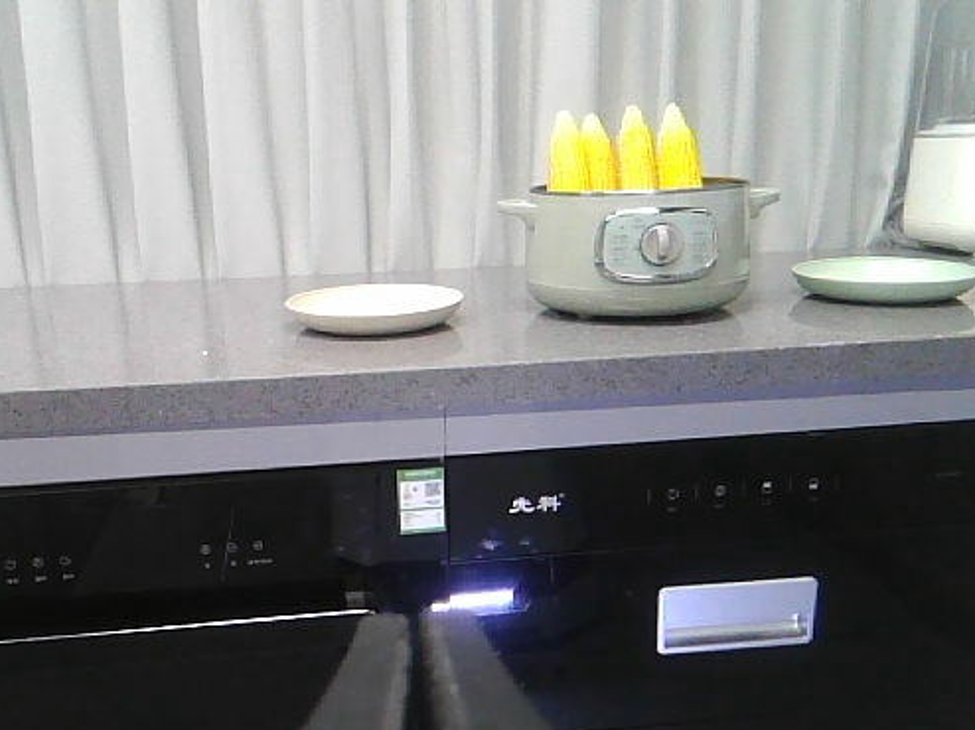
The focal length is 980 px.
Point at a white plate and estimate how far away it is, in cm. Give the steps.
Position in the image: (348, 320)
Edge pixels: (289, 309), (454, 309)
Size in pixels = 454 - 289 = 165 px
Physical size ≈ 17.4 cm
Depth = focal length × physical size / size in pixels = 980 × 17.4 / 165 = 103.3 cm
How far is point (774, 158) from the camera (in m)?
1.50
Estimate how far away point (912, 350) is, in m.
0.91
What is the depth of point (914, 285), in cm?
103.4
